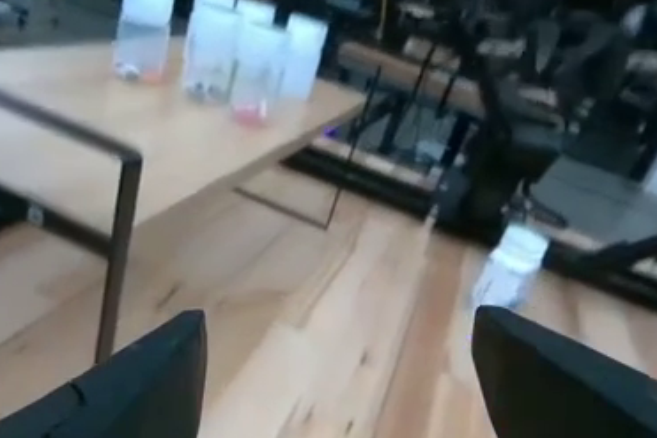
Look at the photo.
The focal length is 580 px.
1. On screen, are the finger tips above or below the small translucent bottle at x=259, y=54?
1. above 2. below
2
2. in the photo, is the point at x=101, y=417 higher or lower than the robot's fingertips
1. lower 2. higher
1
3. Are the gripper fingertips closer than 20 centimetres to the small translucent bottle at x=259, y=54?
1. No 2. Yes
1
